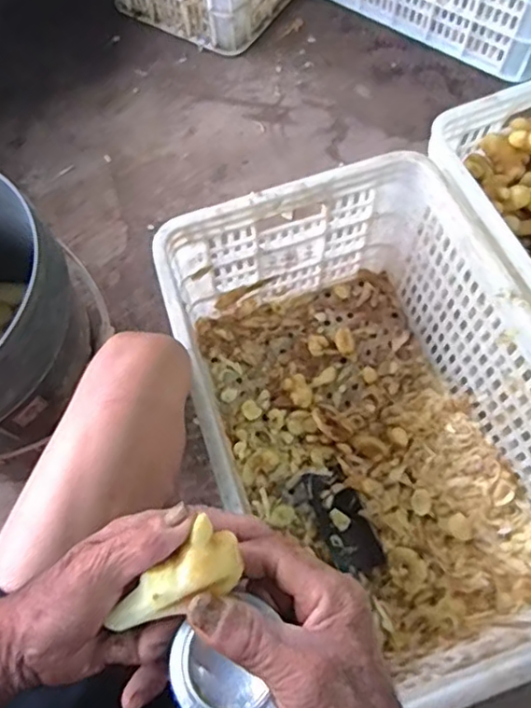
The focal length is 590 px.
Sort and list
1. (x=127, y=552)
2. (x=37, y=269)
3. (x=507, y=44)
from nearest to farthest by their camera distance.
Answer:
(x=127, y=552), (x=37, y=269), (x=507, y=44)

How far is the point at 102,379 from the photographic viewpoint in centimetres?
53.0

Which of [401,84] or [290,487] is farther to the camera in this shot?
[401,84]

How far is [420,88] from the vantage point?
44.85 inches

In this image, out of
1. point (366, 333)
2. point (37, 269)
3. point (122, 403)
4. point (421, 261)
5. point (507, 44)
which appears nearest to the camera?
point (122, 403)

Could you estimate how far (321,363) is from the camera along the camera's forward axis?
905mm

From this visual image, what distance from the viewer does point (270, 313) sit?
93.6cm

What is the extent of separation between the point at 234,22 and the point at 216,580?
3.678 ft

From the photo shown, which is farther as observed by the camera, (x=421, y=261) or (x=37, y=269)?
(x=421, y=261)

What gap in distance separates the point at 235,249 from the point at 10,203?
284 mm

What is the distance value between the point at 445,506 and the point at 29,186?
2.886ft

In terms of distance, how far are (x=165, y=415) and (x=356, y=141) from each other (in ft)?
2.53

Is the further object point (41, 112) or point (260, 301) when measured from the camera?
point (41, 112)

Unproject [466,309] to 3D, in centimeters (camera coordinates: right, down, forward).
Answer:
(24.9, -5.9, 75.0)

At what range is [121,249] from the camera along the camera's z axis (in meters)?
1.01

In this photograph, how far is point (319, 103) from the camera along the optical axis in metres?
1.12

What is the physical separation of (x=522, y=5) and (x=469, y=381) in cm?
71.3

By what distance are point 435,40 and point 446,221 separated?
0.67 meters

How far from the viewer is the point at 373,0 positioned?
1178 millimetres

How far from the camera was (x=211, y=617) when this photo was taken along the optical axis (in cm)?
32.4

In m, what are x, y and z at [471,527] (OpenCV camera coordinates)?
(0.252, 0.207, 0.779)

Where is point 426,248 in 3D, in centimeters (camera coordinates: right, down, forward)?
(21.4, -14.3, 79.0)

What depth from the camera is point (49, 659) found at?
1.119 feet
